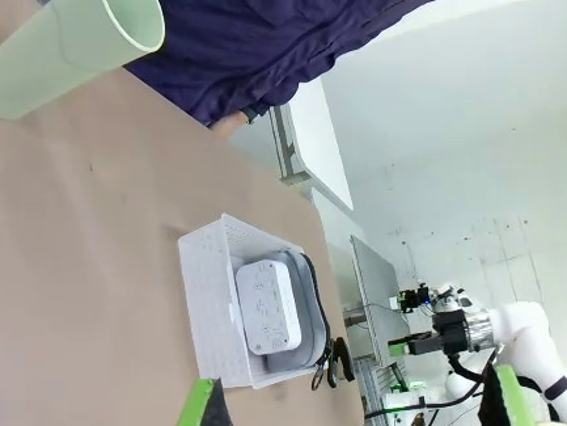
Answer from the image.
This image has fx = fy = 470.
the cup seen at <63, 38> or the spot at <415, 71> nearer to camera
Looks like the cup seen at <63, 38>.
